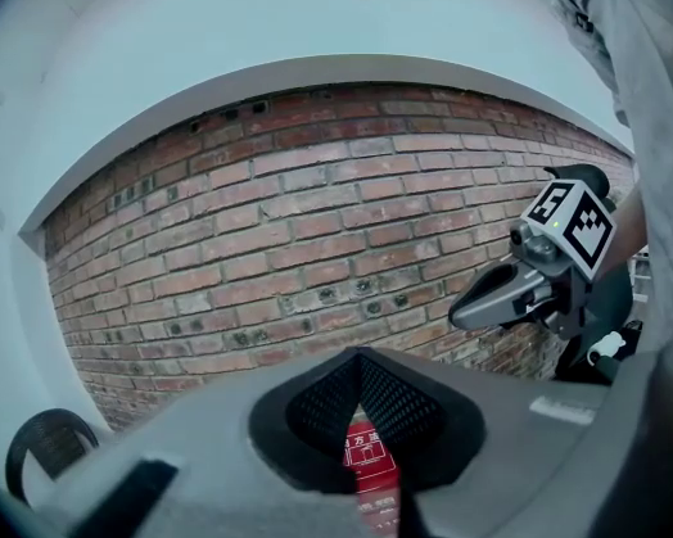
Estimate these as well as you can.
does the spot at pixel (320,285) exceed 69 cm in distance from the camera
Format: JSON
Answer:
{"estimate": false}
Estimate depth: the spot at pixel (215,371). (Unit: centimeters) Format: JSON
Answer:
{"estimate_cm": 48.0}
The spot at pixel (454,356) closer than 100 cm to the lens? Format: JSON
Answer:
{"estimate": true}
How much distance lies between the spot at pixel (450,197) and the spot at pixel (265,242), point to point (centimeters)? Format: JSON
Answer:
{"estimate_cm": 50.7}
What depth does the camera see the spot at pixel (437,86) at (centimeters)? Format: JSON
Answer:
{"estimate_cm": 41.6}
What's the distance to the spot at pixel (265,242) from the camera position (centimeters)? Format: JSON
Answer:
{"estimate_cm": 45.0}
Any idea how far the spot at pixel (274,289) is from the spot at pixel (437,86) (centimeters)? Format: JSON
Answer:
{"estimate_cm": 78.4}
